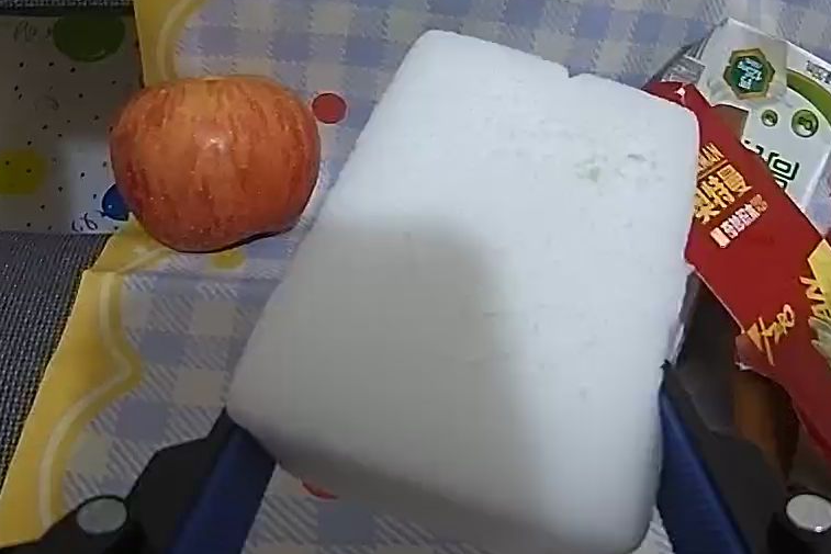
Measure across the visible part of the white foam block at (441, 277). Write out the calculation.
Physical size ≈ 6.4 cm
Edge pixels: (307, 233), (670, 354)
Apparent size = sqrt((670 - 307)^2 + (354 - 233)^2) = 383 px
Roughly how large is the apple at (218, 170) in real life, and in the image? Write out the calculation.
Physical size ≈ 6.4 cm
Edge pixels: (205, 77), (229, 249)
Apparent size = sqrt((229 - 205)^2 + (249 - 77)^2) = 174 px
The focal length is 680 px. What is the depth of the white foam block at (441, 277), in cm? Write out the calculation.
Depth = focal length * physical size / apparent size = 680 * 6.4 / 383 = 11.4 cm
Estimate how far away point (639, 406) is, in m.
0.100
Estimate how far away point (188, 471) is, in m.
0.083
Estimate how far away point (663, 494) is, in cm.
9.5
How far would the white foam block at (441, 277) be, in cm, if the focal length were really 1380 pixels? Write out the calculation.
Depth = focal length * physical size / apparent size = 1380 * 6.4 / 383 = 23.1 cm
